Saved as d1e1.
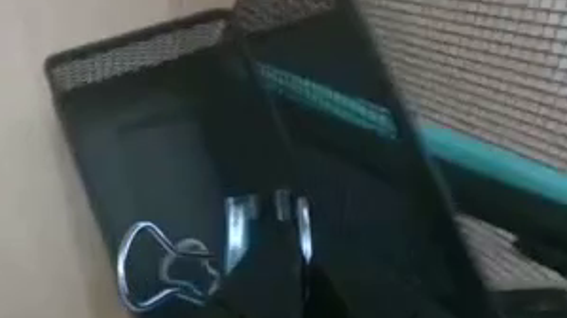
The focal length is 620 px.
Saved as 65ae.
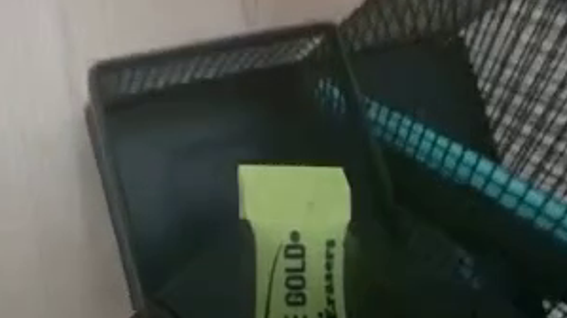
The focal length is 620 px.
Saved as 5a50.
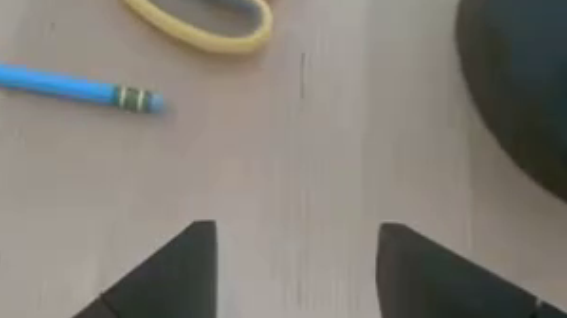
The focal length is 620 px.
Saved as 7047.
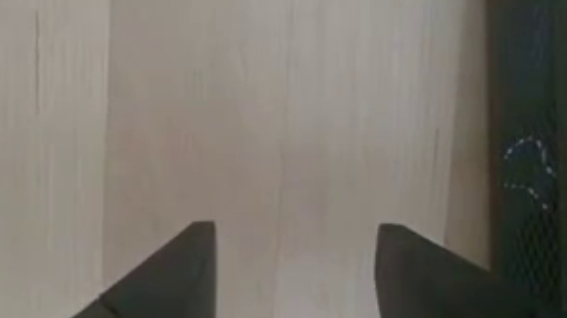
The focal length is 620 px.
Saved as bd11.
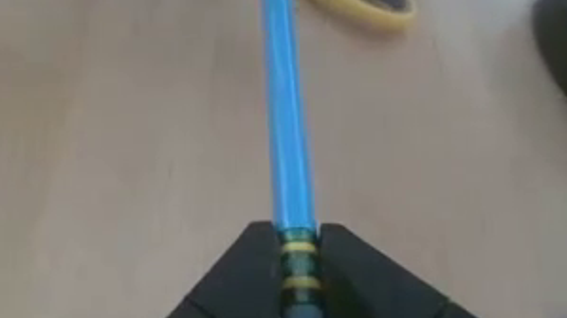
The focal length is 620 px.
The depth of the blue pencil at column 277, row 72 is one hundred twenty-four millimetres.
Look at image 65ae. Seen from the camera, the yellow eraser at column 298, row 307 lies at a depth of ninety-eight millimetres.
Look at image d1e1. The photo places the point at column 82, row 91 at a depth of one hundred eighty-seven millimetres.
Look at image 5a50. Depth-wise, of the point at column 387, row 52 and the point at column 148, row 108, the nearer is the point at column 148, row 108.
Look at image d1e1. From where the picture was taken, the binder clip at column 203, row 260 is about one hundred eighty-six millimetres away.
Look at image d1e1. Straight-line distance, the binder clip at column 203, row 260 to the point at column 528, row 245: ninety-two millimetres.
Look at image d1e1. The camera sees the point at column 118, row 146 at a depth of one hundred eighty-eight millimetres.
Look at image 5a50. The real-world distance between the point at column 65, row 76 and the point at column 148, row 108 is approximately thirty-three millimetres.
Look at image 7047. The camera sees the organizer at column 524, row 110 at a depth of one hundred fifty-one millimetres.
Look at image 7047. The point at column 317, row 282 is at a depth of one hundred sixty-eight millimetres.
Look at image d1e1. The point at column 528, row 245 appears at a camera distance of one hundred forty-one millimetres.
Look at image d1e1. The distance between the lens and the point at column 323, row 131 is one hundred fifty-three millimetres.
